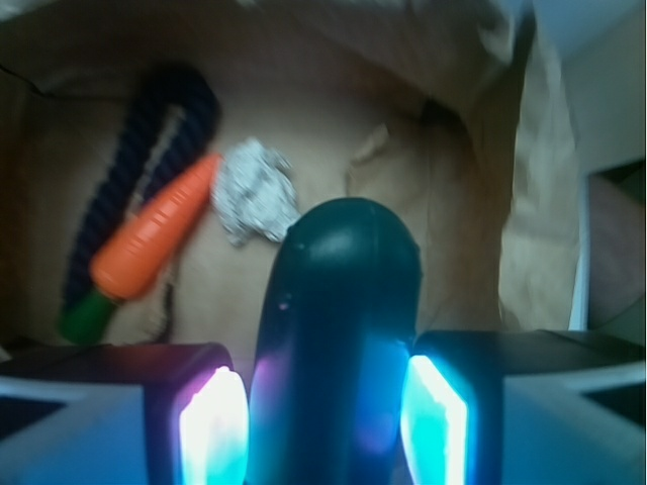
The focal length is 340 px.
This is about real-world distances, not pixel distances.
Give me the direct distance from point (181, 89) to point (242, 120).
About 4.3 centimetres, straight-line.
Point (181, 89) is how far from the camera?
21.1 centimetres.
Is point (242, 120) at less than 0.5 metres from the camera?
yep
